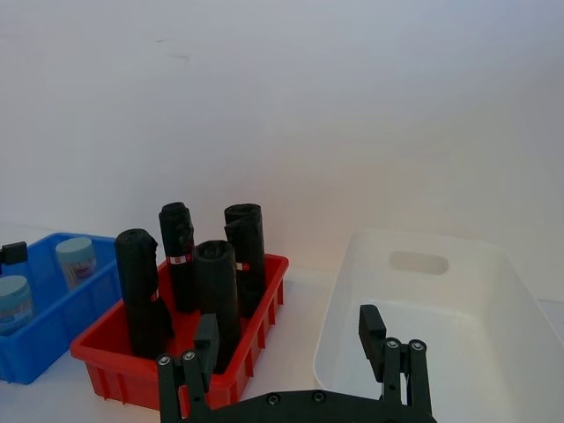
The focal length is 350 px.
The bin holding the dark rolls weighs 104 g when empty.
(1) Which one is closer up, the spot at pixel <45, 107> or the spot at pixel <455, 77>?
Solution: the spot at pixel <455, 77>
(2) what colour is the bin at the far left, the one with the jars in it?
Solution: Blue
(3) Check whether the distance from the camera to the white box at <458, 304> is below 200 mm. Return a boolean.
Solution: false
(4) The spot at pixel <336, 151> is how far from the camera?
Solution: ~523 mm
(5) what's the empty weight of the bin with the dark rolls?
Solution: 104 g
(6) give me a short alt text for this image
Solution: A black two-fingered gripper facing three open bins lined up in front of a plain wall.
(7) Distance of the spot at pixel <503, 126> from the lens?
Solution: ~445 mm
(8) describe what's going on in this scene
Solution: Three open bins sit on a pale surface against a plain wall. The left one holds small lidded jars, the middle one has four dark rolled-up cylinders standing in it, and no items are visible in the right one. Two black gripper fingers reach in from the bottom of the view.
